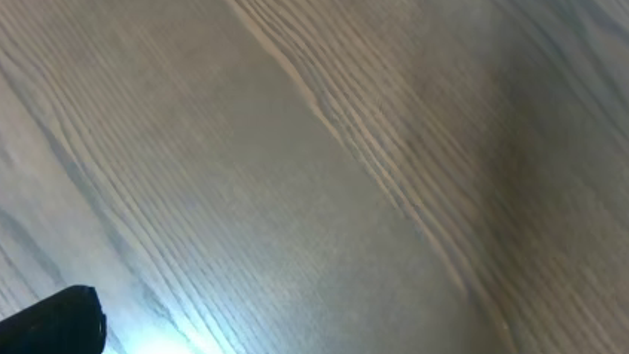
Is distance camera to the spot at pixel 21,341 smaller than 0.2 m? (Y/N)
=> Y.
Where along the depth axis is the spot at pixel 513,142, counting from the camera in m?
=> 0.42
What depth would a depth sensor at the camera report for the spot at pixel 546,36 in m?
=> 0.44
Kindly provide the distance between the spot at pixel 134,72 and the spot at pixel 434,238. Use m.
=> 0.29
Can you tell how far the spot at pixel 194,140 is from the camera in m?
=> 0.41
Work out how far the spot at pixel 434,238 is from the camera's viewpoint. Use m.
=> 0.40
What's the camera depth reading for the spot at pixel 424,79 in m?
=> 0.43
